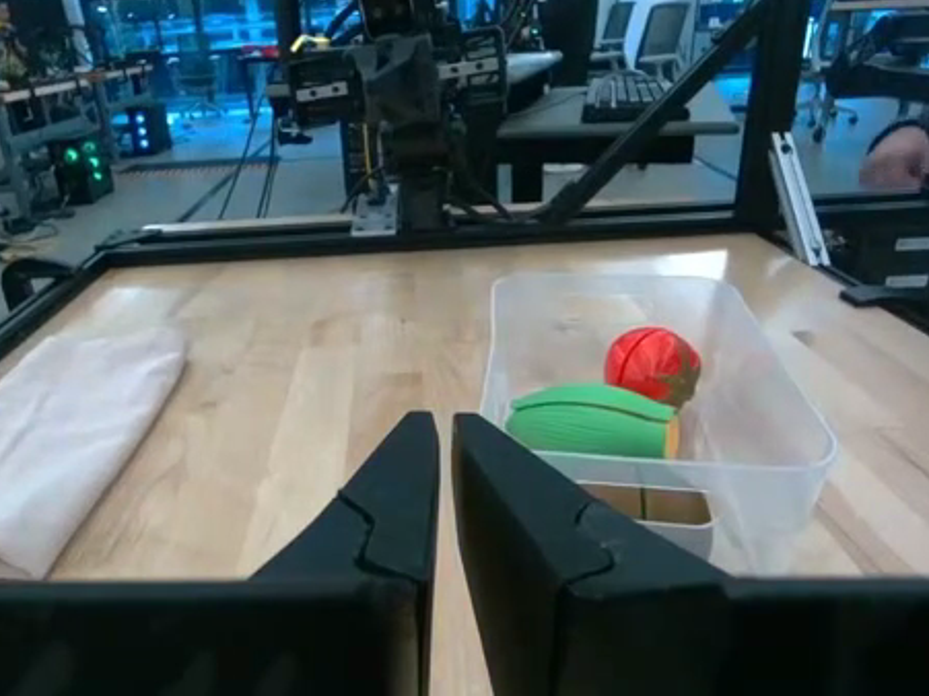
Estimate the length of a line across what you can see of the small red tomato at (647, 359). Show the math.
True span ~ 5.3 cm
Opposite edges: (610, 346), (697, 377)
Span in the image = sqrt((697 - 610)**2 + (377 - 346)**2) = 92 px
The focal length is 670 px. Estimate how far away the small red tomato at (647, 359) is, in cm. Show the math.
Distance from the camera = focal length * true span / span in the image = 670 * 5.3 / 92 = 38.6 cm
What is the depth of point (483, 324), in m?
0.548
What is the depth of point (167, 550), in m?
0.330
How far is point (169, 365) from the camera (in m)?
0.484
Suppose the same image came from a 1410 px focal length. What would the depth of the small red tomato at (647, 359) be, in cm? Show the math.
Distance from the camera = focal length * true span / span in the image = 1410 * 5.3 / 92 = 81.2 cm
